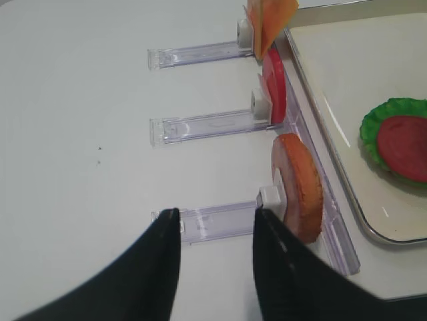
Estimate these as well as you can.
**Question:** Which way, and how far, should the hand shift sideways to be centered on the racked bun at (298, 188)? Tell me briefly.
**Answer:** Estimate: 2.5 inches to the right.

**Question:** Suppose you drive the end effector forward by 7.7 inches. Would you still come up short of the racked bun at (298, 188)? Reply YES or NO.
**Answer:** NO

